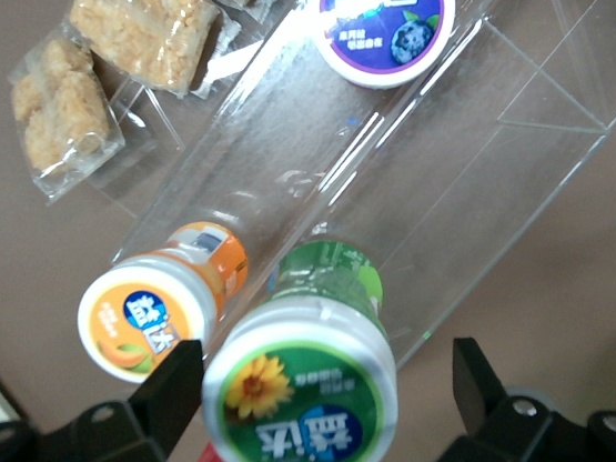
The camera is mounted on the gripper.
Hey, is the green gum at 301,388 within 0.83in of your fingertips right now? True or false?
false
